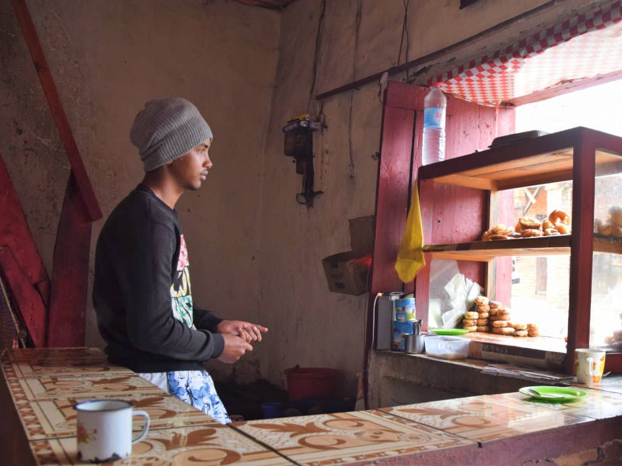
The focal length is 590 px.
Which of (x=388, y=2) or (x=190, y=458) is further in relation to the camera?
(x=388, y=2)

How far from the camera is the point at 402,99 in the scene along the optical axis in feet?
11.0

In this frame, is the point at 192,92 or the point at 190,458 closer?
the point at 190,458

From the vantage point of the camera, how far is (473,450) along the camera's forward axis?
1.28 m

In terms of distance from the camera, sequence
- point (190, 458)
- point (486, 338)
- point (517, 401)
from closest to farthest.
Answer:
1. point (190, 458)
2. point (517, 401)
3. point (486, 338)

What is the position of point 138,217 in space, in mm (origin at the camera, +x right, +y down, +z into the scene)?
(-493, -43, 1702)

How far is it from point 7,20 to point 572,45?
365 cm

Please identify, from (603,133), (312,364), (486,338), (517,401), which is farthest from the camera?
(312,364)

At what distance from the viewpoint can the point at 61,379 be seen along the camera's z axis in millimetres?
1798

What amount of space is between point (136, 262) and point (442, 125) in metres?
2.20

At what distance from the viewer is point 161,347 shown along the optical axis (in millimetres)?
1684

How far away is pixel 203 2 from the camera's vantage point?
4.91 m

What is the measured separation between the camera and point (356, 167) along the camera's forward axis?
3981mm

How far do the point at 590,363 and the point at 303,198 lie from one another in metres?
2.72

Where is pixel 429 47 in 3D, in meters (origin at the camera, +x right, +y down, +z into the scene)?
(0.70, -1.09, 3.46)

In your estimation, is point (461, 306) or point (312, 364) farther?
point (312, 364)

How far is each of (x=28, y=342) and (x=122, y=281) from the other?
5.67 feet

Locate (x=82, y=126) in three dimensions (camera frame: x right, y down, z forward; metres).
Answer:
(-1.71, -0.80, 4.43)

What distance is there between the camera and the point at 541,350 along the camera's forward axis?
2.52m

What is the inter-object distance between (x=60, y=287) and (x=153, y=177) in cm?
155

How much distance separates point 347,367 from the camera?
393 centimetres

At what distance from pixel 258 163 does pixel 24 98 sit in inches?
73.1

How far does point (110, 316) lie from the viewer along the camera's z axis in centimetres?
180
